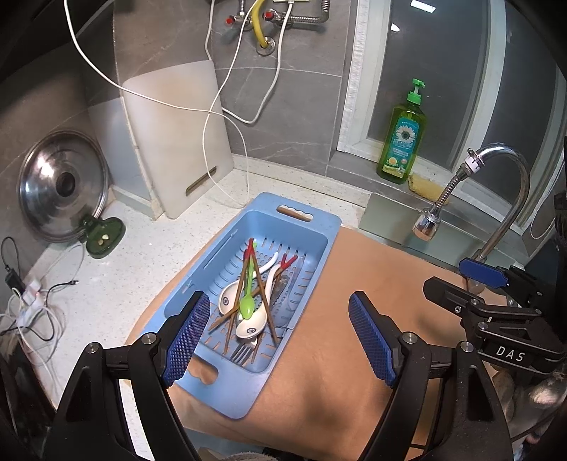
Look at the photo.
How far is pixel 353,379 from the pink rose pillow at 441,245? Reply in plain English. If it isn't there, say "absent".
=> absent
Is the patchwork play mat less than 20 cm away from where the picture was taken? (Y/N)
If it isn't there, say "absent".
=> absent
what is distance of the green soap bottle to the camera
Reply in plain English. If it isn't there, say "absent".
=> The camera sees the green soap bottle at a depth of 42.4 cm.
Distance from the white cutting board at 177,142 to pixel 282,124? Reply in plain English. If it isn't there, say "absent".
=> The straight-line distance between pixel 282,124 and the white cutting board at 177,142 is 26.7 cm.
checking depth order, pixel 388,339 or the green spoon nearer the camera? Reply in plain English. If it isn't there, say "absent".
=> In this photo, of pixel 388,339 and the green spoon, the one closer to the camera is pixel 388,339.
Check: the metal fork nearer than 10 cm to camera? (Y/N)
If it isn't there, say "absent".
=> N
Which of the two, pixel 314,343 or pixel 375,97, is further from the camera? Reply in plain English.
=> Comparing pixel 375,97 and pixel 314,343, the more distant object is pixel 375,97.
